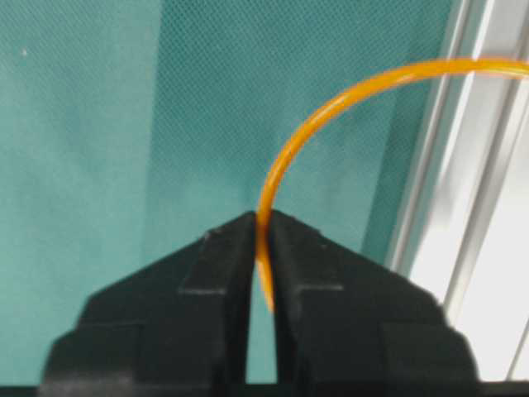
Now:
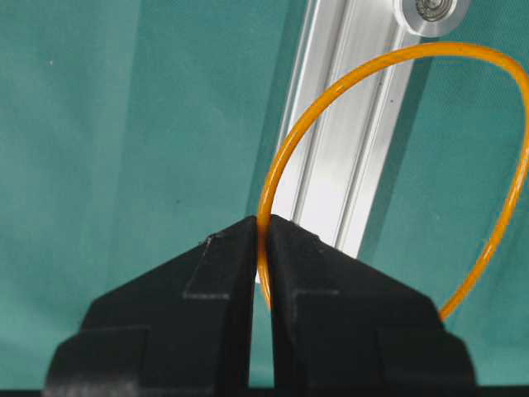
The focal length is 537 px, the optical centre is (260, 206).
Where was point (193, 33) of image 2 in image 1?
[264, 14]
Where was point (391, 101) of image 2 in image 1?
out of view
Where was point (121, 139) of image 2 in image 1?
[148, 193]
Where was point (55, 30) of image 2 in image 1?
[41, 18]
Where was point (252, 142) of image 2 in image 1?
[362, 196]
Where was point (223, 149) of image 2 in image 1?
[314, 207]
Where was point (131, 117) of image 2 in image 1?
[165, 158]
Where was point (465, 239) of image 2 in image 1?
out of view
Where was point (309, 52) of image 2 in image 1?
[483, 32]
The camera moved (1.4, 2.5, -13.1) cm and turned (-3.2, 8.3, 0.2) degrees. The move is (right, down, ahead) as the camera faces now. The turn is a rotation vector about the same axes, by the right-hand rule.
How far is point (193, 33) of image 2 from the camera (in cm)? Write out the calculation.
In image 1: (264, 14)
Lens distortion: small
With the camera's turn undone = (264, 14) rotated by (3.2, -8.3, -0.2) degrees = (184, -23)
Shift in y = -23 - 33 = -56 px
Pixels from centre = -23 - 206 = -229 px
Depth = (focal length * move down - pixels from centre * move ahead) / shift = (537 * 2.5 - (-229) * (-13.1)) / (-56) = (1342.5 - 2999.9) / (-56) = -1657.4 / (-56) = 29.6 cm
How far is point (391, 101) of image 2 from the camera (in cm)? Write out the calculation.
In image 1: out of view, so can't triangulate
Estimated depth ~ 30.1 cm
